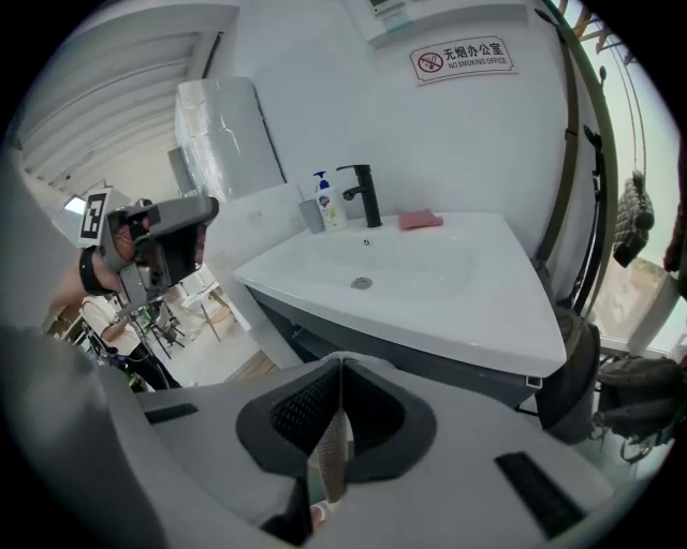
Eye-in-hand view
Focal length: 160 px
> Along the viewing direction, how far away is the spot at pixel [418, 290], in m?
~0.364 m
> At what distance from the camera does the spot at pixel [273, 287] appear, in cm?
~29.5 cm
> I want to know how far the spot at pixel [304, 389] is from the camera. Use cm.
~7.1 cm
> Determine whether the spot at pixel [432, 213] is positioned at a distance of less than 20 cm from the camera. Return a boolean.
false
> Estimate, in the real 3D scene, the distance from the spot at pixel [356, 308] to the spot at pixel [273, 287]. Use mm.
~186 mm
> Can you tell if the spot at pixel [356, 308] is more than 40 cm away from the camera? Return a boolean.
false
